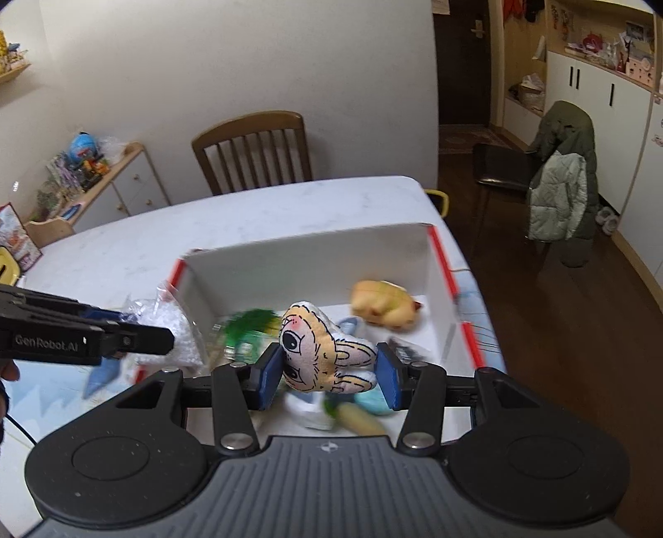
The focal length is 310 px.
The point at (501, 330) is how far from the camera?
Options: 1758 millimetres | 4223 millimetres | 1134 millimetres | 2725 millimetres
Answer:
1134 millimetres
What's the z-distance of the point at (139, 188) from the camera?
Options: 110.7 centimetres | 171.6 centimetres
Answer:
110.7 centimetres
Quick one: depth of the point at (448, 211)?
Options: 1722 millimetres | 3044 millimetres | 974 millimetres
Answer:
1722 millimetres
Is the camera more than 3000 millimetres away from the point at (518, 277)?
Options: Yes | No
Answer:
No
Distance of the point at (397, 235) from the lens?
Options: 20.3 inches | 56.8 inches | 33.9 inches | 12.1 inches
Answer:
12.1 inches
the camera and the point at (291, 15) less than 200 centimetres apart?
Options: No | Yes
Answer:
Yes
